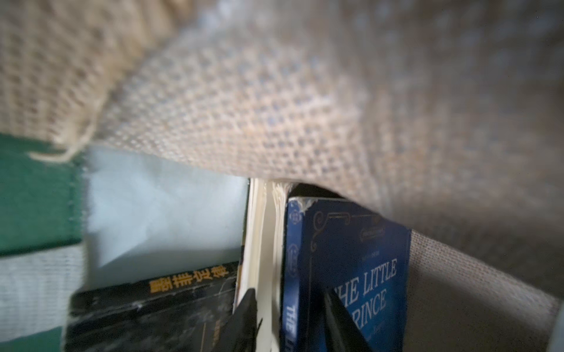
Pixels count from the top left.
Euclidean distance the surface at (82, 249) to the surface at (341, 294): 11.3 centimeters
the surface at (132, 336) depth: 8.9 centimeters
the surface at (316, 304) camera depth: 8.4 centimeters
